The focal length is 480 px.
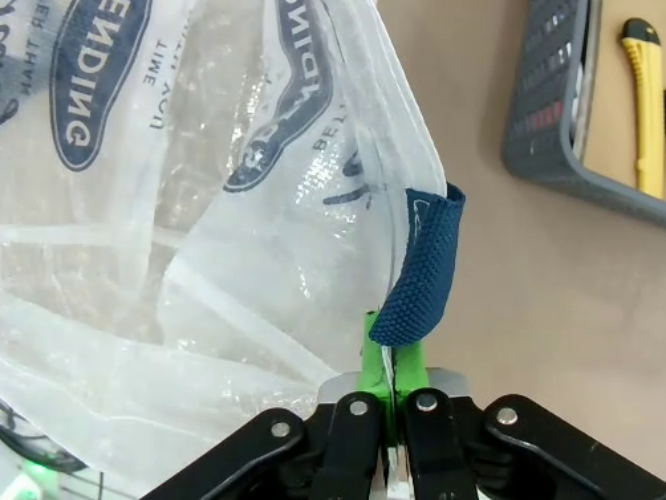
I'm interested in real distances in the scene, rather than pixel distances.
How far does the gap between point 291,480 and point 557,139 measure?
20.8cm

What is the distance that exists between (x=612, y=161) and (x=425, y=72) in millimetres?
172

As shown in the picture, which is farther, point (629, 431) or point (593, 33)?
point (629, 431)

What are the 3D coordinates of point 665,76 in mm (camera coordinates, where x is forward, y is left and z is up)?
(335, -297, 153)

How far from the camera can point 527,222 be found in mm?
349

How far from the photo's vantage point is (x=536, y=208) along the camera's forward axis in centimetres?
34.8

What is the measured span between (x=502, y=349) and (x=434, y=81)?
0.704 ft

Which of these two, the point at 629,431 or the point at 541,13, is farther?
the point at 629,431

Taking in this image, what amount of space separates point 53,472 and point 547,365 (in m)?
0.62

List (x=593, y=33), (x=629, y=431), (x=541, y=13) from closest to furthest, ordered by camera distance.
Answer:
(x=541, y=13) < (x=593, y=33) < (x=629, y=431)

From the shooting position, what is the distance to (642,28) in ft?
1.05

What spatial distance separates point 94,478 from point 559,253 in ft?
1.96

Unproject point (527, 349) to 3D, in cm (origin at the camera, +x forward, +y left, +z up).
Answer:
(35.8, -15.6, -8.1)

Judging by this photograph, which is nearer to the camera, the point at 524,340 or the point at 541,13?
the point at 541,13

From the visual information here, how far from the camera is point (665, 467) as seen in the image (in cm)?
37.3

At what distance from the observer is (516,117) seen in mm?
315

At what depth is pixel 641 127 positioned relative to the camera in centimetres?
33.3

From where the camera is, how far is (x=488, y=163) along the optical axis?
34.4 cm

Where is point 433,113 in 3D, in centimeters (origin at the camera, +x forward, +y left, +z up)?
(34.1, -7.4, 10.1)

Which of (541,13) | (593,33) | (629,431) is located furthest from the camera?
(629,431)

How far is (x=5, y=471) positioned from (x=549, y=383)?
669 millimetres

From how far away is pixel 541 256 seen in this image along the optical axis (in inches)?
13.82

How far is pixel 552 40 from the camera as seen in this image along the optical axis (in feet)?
0.83
